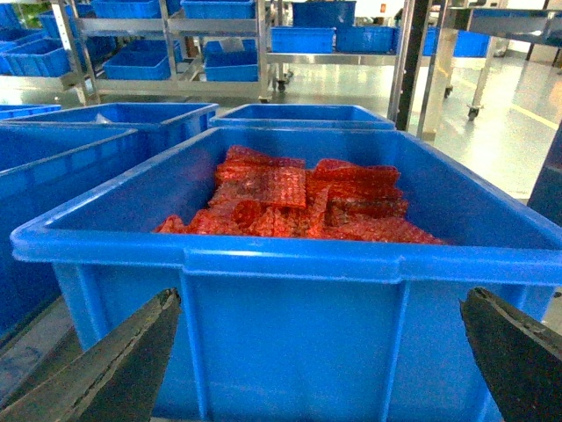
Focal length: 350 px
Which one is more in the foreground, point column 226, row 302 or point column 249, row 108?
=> Point column 226, row 302
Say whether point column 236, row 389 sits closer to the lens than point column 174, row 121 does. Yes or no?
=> Yes
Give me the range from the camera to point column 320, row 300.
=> About 21.1 centimetres
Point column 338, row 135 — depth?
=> About 63.3 centimetres
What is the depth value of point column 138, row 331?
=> About 7.9 centimetres
